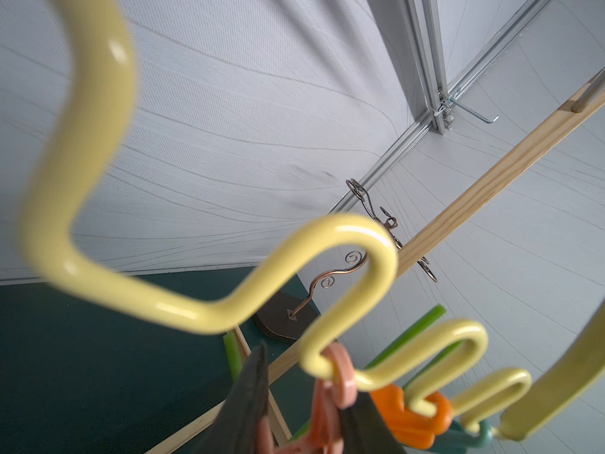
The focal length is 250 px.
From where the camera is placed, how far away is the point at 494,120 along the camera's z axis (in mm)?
597

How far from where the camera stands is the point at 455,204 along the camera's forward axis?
0.974 feet

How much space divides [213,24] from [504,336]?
742mm

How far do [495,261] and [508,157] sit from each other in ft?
1.323

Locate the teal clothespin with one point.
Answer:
(469,436)

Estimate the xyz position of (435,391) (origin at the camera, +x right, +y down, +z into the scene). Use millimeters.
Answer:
(56, 64, 108)

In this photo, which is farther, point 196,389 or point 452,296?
point 452,296

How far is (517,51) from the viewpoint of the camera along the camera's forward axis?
0.580 meters

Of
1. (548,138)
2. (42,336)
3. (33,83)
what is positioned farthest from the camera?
(42,336)

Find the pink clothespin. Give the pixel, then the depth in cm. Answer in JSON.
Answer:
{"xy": [336, 387], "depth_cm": 7.4}

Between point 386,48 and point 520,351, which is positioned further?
point 520,351

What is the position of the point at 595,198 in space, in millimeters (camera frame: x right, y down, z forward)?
(575, -52, 498)

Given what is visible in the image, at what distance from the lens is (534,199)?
55.0cm

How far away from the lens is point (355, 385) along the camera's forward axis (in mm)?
73

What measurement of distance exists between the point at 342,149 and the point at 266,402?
51.6 cm

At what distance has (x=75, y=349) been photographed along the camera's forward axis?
0.317 metres

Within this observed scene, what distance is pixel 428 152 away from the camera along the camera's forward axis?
672 millimetres

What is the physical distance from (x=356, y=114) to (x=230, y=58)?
272 millimetres

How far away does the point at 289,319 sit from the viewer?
1.939 feet
